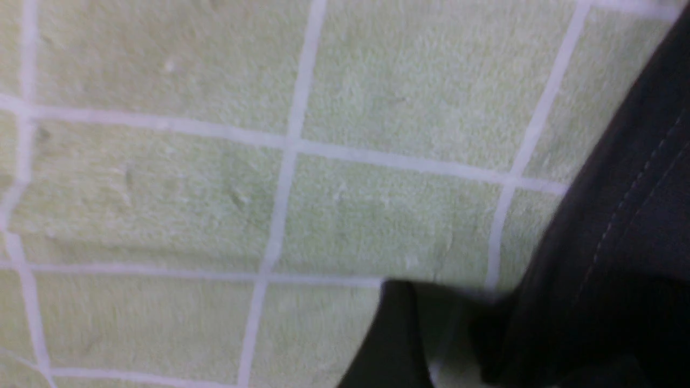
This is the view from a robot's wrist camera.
Could you estimate how far the tablecloth located at 161,205 is from the camera? 4.0 inches
Please report the distance between the lens and point 551,210. 4.0 inches
How far away from the viewer does point 191,310 sit? 4.5 inches
what depth is point 597,334 at 4.2 inches
Distance of point 352,110 from the lens? 3.6 inches
What's the camera depth reading for point 607,231? 3.9 inches
Camera distance of point 342,140? 3.7 inches
Give me the direct distance from the tablecloth located at 161,205 to point 352,110. 1.7 inches
